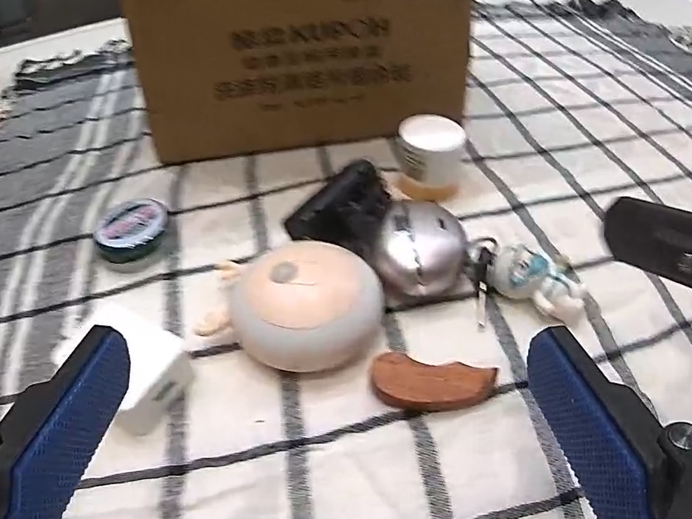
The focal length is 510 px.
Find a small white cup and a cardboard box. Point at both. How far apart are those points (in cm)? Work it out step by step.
Small white cup: at (431, 143), depth ≈ 29.4 cm
Cardboard box: at (316, 27), depth ≈ 31.3 cm
Difference in the image plane ≈ 10.2 cm
Depth difference = 31.3 − 29.4 = 1.9 cm
Total distance = √(difference in the image plane² + depth difference²) = √(10.2² + 1.9²) = 10.4 cm
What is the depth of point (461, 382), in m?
0.196
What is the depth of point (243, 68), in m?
0.322
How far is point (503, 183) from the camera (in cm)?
32.2
